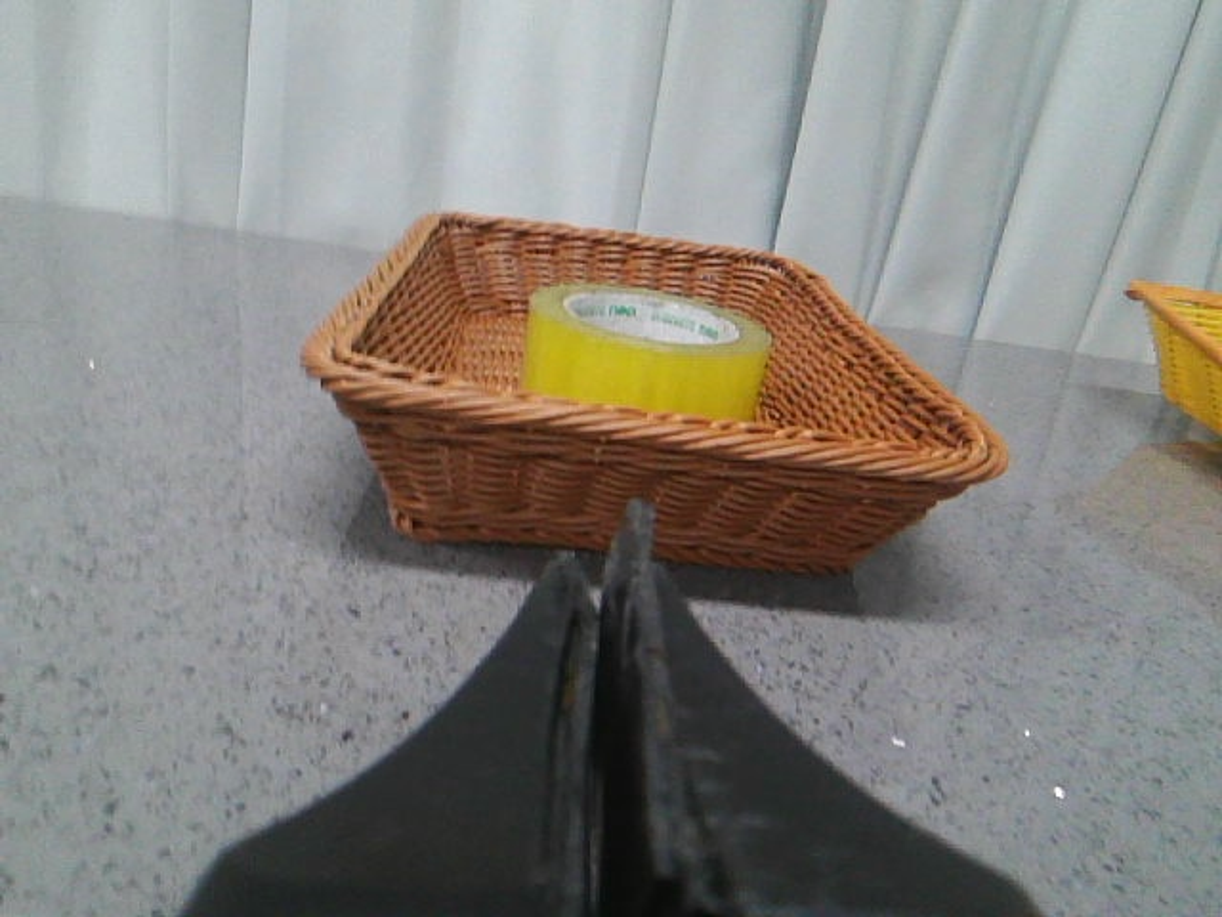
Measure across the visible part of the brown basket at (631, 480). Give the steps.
Real size ≈ 24.1 cm
Edges: (305, 365), (986, 423)
Size in the image = √((986 − 305)² + (423 − 365)²) = 683 px
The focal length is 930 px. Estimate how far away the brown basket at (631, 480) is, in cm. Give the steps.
Distance = focal length × real size / size in the image = 930 × 24.1 / 683 = 32.8 cm
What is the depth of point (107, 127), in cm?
73.4
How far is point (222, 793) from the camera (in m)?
0.214
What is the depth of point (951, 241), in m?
0.791
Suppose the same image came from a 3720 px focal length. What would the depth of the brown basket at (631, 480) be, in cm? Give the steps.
Distance = focal length × real size / size in the image = 3720 × 24.1 / 683 = 131.3 cm
